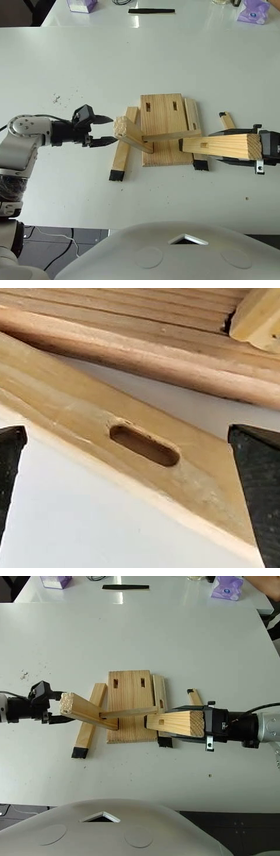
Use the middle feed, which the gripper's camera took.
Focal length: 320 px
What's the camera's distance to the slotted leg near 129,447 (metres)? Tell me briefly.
The camera is separated from the slotted leg near 129,447 by 0.138 metres.
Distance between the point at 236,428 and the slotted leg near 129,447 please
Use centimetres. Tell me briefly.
Going straight from the point at 236,428 to the slotted leg near 129,447 covers 5.3 centimetres.
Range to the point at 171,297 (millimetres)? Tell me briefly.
The point at 171,297 sits 174 millimetres from the camera.
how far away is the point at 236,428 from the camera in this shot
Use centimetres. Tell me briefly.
The point at 236,428 lies at roughly 9.8 centimetres from the camera.
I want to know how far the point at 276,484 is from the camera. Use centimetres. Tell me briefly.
From where the picture was taken, the point at 276,484 is about 7.6 centimetres away.
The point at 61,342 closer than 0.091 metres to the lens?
No
